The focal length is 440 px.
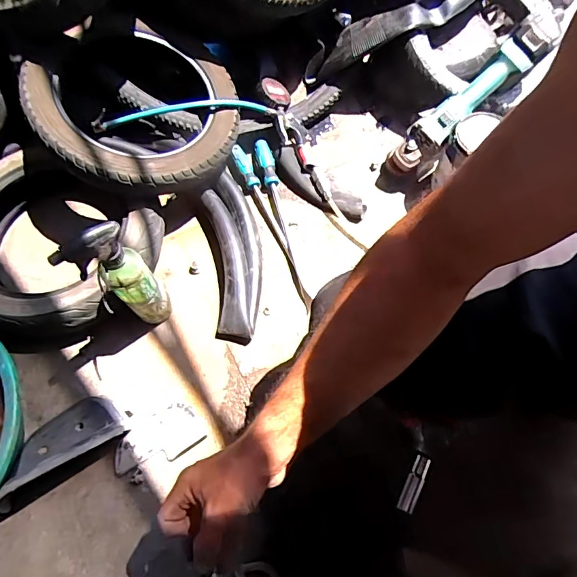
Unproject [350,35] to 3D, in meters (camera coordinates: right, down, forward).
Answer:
(0.123, -0.503, 0.862)

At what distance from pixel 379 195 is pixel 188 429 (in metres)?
0.542

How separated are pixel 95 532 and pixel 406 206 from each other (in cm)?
74.7

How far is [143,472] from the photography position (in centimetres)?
67.0

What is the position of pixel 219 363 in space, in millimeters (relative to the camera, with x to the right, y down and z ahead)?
(-115, 124, 739)

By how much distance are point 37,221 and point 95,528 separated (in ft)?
1.792

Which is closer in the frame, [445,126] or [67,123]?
[67,123]

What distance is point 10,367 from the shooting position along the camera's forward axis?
0.629 m

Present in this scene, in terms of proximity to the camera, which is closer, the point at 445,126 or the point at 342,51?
the point at 445,126

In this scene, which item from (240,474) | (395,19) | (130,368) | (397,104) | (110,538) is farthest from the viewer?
(397,104)

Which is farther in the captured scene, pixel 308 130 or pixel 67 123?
pixel 308 130

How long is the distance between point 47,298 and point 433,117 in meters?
0.719

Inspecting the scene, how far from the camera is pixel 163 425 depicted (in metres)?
0.698

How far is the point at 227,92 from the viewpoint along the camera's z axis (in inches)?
33.21

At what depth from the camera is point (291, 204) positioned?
858 millimetres

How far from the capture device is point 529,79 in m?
0.876

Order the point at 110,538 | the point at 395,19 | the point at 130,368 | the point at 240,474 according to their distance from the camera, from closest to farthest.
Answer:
the point at 240,474, the point at 110,538, the point at 130,368, the point at 395,19

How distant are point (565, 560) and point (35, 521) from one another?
748 millimetres

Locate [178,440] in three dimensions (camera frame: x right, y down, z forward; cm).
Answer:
(-16.9, 23.3, 68.5)

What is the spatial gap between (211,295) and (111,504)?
35.1 cm

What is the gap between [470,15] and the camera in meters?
0.910

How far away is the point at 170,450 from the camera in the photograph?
679 millimetres

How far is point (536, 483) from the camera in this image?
0.645 meters
